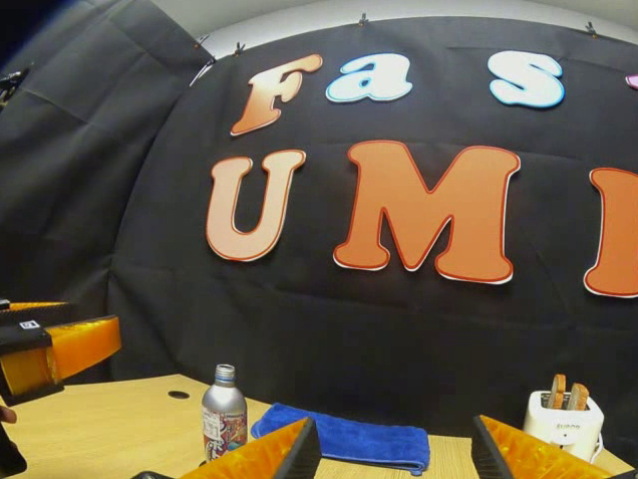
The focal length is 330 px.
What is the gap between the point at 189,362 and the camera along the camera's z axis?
0.788 m

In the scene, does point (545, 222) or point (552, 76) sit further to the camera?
point (552, 76)

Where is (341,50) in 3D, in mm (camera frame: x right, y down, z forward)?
(24, -678, 843)

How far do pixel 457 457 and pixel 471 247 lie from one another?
460 millimetres

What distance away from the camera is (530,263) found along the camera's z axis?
19.27 inches

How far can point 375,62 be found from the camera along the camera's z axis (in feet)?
2.542

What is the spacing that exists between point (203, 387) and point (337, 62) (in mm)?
1093

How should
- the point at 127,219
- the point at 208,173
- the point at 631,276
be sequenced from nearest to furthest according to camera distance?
the point at 631,276 → the point at 208,173 → the point at 127,219

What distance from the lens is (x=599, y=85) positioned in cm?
47.5

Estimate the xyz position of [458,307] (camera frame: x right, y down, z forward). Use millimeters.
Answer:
(257, 141, 536)

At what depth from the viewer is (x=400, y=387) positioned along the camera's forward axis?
553 millimetres

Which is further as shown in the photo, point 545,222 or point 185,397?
point 185,397

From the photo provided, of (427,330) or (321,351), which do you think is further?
(321,351)

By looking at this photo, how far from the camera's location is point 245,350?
71.1 cm

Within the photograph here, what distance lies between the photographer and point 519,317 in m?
0.482

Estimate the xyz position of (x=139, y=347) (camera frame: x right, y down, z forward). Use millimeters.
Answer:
(-611, 358, 872)

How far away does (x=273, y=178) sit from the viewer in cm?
76.9

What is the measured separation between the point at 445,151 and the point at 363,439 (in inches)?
26.61

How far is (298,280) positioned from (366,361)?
0.785 feet

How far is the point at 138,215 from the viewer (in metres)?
0.994

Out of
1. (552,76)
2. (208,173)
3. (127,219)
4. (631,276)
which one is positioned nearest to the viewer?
(631,276)

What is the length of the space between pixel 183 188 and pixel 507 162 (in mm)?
870

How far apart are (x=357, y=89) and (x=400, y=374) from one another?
0.782 metres
